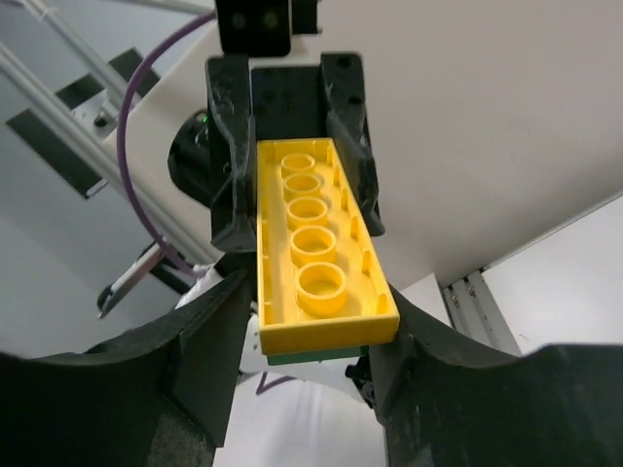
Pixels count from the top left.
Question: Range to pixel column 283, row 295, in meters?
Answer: 0.092

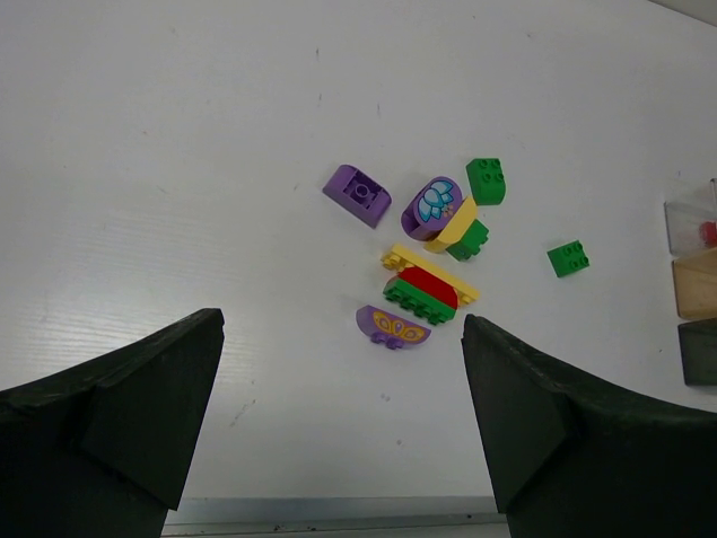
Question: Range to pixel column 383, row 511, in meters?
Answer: 0.374

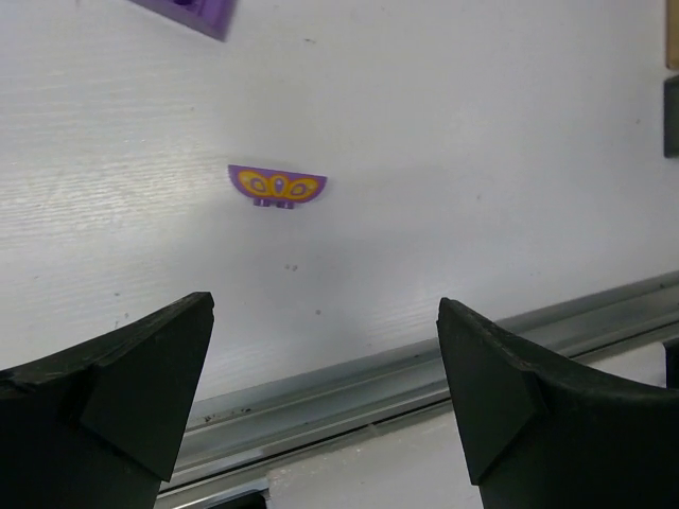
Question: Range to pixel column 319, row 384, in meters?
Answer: 0.325

